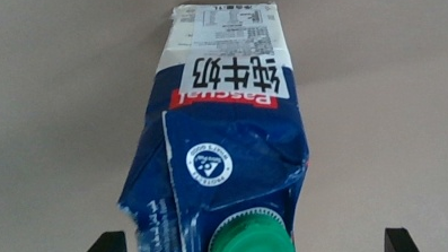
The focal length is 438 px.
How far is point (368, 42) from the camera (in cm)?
35.1
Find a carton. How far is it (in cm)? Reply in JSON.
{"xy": [222, 183], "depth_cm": 16.1}
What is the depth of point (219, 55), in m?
0.237
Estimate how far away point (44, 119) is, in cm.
34.3
